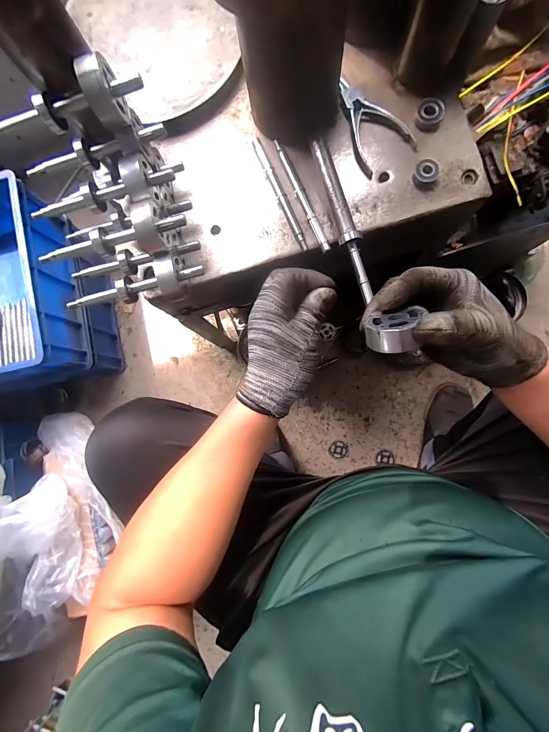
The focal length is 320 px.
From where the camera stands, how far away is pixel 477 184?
1.287 ft

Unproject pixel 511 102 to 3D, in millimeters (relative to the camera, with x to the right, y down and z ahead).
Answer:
(336, -374, 448)

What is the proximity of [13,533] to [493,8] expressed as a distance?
1.09 meters

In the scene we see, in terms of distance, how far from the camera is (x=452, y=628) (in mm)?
223

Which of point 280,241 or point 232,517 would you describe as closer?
point 232,517

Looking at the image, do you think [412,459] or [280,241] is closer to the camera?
[280,241]

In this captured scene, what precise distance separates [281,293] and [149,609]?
0.32 m

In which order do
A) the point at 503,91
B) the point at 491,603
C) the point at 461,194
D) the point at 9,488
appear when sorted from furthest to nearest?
1. the point at 9,488
2. the point at 503,91
3. the point at 461,194
4. the point at 491,603

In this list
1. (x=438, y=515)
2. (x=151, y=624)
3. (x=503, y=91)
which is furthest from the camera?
(x=503, y=91)

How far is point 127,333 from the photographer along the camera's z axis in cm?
88.5

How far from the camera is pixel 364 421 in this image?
0.80 m

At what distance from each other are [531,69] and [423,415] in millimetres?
656

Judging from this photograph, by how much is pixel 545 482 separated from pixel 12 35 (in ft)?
2.21

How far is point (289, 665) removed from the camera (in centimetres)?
21.7

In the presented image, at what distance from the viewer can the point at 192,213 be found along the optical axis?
423 millimetres

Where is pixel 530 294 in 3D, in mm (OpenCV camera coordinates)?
(655, -182, 809)

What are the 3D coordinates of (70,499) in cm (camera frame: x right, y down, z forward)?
(-45.7, 29.8, 70.9)

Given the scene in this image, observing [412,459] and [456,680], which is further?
[412,459]

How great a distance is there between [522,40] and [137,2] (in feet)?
1.89

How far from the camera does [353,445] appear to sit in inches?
31.57

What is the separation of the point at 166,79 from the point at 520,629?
2.172ft

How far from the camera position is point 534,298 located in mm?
804

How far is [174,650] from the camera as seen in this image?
260mm
